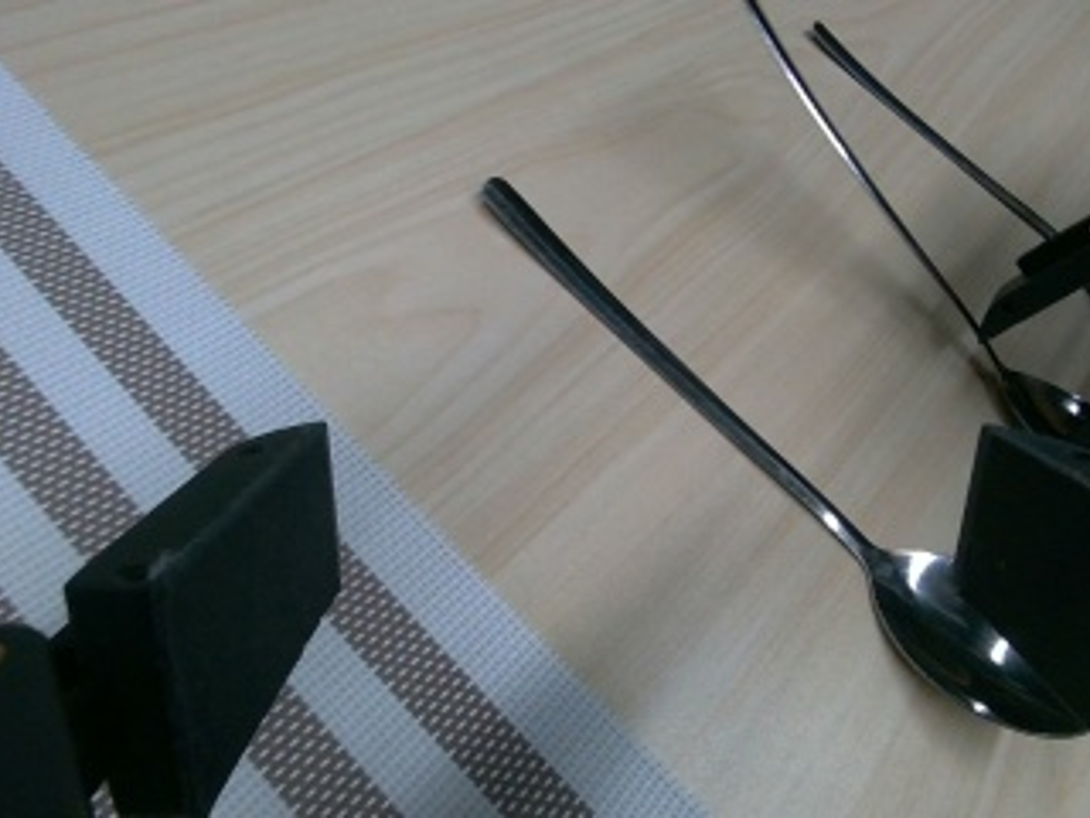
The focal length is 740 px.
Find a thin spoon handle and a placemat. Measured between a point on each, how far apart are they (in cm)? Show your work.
Thin spoon handle: pixel (505, 199), depth: about 19.3 cm
Placemat: pixel (69, 373), depth: about 14.1 cm
Gap in the image plane: about 9.2 cm
Depth gap = 19.3 - 14.1 = 5.2 cm
Straight-line distance = sqrt(gap in the image plane^2 + depth gap^2) = sqrt(9.2^2 + 5.2^2) = 10.6 cm
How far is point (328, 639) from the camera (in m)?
0.131
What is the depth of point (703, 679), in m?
0.148
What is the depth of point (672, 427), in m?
0.178
